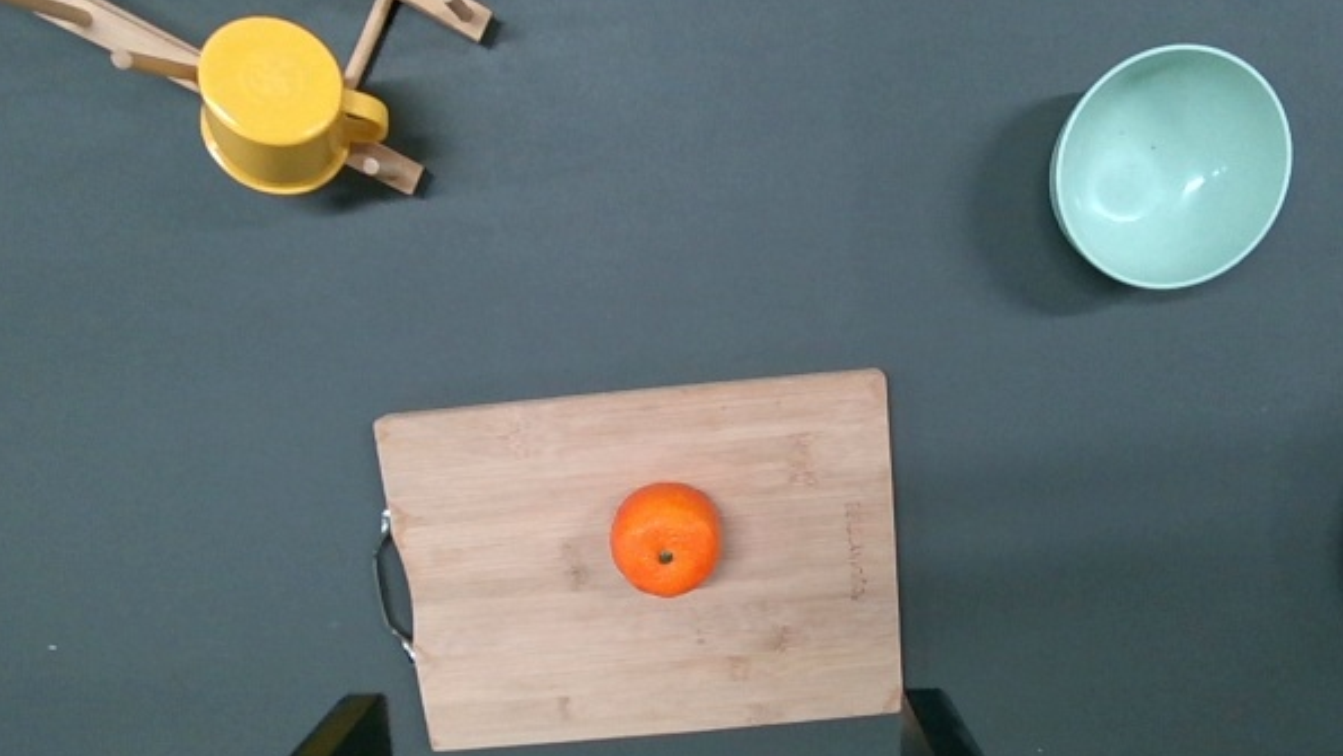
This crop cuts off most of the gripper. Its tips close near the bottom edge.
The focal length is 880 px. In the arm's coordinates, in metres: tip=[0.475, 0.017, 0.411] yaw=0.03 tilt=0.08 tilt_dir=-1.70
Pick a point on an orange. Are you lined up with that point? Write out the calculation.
Orange: pixel (664, 538)
Where the gripper would land: (697, 409)
Offset right in the picture ≈ -0.019 m
Offset up in the picture ≈ -0.068 m
Picture right, in the arm's axes = (cos(yaw), sin(yaw)) = (cos(0.03), sin(0.03)) = (1.000, 0.030)
Picture up, in the arm's axes = (-sin(yaw), cos(yaw)) = (-0.030, 1.000)
Move = offset right × picture right + offset up × picture up = -0.019 × (1.000, 0.030) + (-0.068) × (-0.030, 1.000) = (-0.017, -0.069) m
New position = tip + move = (0.475, 0.017) + (-0.017, -0.069) = (0.458, -0.052) m
Distance to move = √((-0.017)² + (-0.069)²) = 0.071 m
Lined up (within 0.02 m)? 0.071 ≥ 0.02, so no
